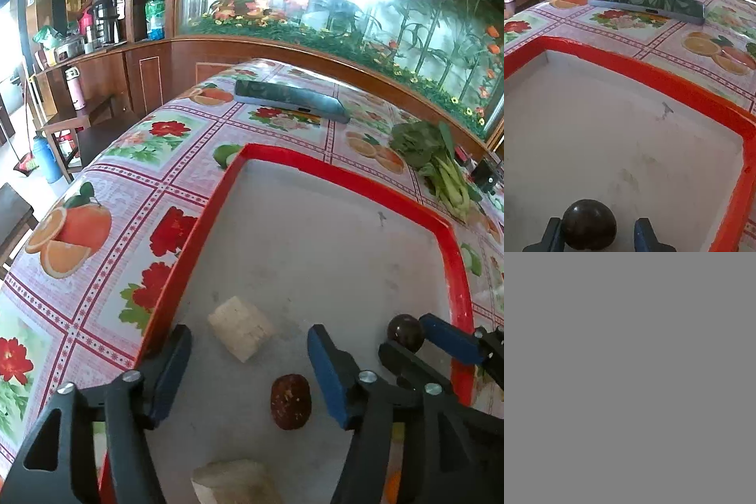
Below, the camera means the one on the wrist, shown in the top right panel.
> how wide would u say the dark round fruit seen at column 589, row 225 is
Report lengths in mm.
approx. 27 mm
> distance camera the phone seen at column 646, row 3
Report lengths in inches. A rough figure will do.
approx. 11 in
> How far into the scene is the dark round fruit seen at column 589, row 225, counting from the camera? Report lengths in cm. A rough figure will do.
approx. 11 cm
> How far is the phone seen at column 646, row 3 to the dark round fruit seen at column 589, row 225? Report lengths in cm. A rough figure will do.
approx. 30 cm
